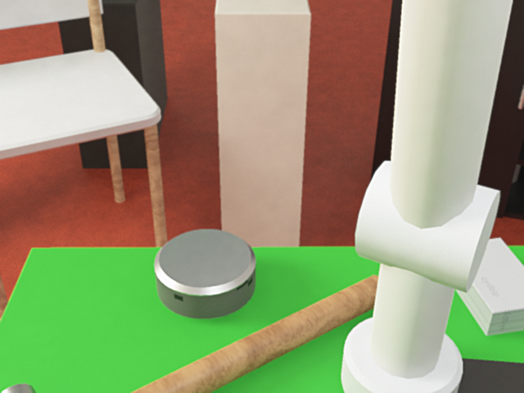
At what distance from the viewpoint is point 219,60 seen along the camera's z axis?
4.568 ft

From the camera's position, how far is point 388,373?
0.448 m

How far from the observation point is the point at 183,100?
8.158 feet

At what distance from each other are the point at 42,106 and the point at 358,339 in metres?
1.124

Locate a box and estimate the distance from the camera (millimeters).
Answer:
(497, 291), 532 millimeters

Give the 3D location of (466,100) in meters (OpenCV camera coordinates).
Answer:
(0.097, -0.046, 0.312)

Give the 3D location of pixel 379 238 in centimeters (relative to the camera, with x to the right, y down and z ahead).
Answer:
(6.9, 2.5, 38.6)

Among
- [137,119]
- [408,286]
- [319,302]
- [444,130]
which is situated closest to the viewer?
[444,130]

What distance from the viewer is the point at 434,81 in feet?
1.009

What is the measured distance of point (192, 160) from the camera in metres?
2.121

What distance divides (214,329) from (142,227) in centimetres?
132.7

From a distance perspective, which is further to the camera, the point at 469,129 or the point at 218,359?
the point at 218,359

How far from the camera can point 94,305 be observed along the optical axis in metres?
0.551

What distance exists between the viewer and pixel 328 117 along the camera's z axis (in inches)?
93.71

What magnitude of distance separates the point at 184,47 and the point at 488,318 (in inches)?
101.32

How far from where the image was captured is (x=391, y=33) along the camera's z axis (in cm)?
168.2

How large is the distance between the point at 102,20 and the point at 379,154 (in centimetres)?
85.6

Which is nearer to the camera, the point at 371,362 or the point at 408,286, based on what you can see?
the point at 408,286
